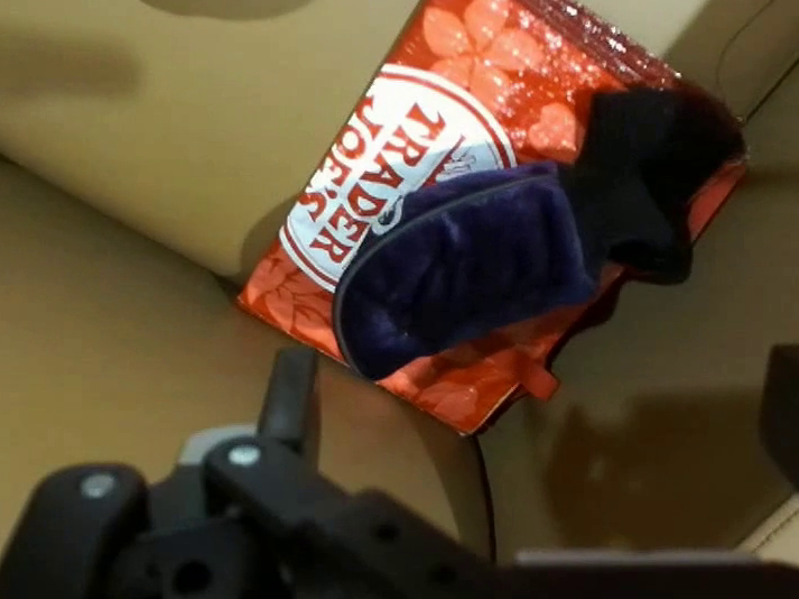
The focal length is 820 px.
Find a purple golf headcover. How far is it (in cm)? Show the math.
Location: (493, 250)
Endpoints: (338, 286), (729, 159)
Size in the image = √((729 − 338)² + (286 − 159)²) = 411 px
Actual size ≈ 23.8 cm
Distance from the camera = focal length × actual size ÷ size in the image = 820 × 23.8 ÷ 411 = 47.5 cm
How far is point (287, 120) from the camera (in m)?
0.514
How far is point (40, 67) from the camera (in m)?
0.508
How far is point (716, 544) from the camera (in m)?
0.385
